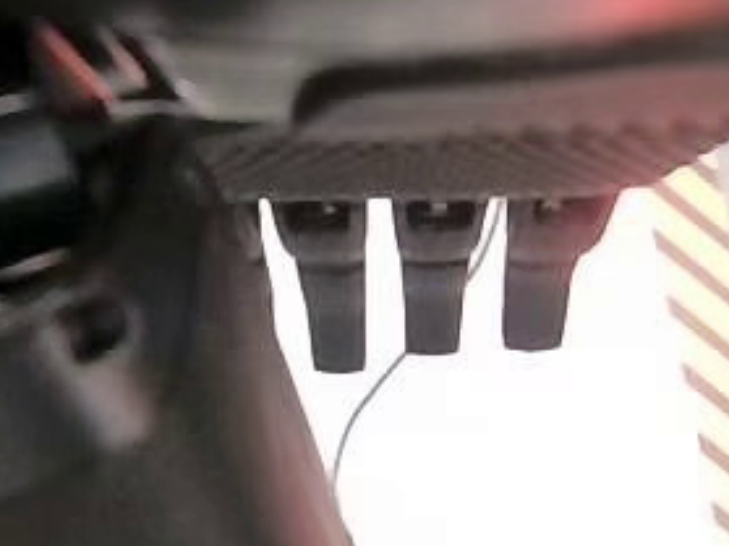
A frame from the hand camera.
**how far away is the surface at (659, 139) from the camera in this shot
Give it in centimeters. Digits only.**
6.7

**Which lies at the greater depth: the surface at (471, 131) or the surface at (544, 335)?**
surface at (544, 335)

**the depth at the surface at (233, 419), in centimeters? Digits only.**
6.2

